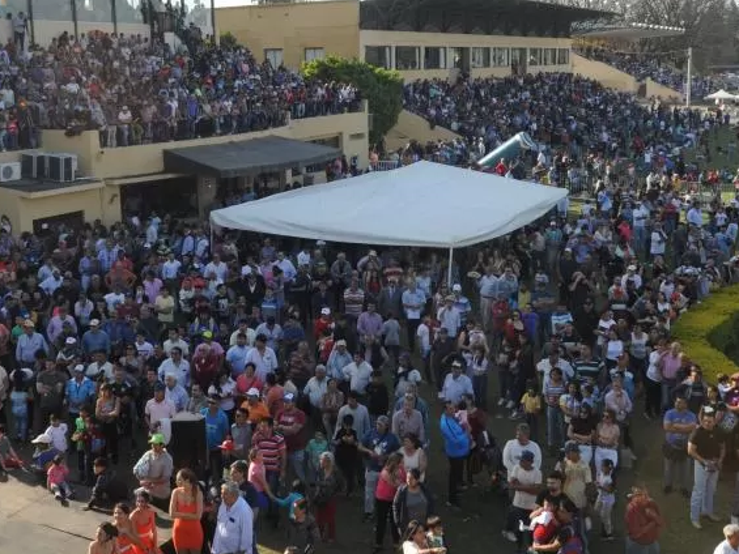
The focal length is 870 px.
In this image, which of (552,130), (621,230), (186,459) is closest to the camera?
(186,459)

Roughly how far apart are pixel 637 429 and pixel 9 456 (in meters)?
7.55

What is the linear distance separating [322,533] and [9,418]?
16.3ft

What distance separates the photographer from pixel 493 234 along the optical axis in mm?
15359

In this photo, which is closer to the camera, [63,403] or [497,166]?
[63,403]

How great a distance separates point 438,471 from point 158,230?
30.9ft

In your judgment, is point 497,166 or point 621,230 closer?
point 621,230

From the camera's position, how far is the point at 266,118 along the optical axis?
25.1 meters

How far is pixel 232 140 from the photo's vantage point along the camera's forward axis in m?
23.7

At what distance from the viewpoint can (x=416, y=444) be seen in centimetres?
847

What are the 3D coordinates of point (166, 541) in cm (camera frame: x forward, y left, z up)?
(772, 179, -233)

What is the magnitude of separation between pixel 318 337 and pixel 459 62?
37.6 meters

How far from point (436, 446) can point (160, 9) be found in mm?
22772

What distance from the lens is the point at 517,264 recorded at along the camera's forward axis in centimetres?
1562

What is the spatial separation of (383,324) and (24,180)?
10.4 metres

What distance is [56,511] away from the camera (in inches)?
332

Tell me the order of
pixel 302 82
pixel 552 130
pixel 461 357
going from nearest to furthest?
pixel 461 357, pixel 302 82, pixel 552 130

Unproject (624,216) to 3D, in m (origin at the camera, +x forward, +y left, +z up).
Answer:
(19.52, -5.60, 1.36)

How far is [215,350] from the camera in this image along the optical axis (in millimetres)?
10708

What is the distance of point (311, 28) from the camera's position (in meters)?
38.9

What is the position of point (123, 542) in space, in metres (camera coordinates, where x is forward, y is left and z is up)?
(6.87, 1.94, -2.09)

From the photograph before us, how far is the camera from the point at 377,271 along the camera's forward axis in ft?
48.0
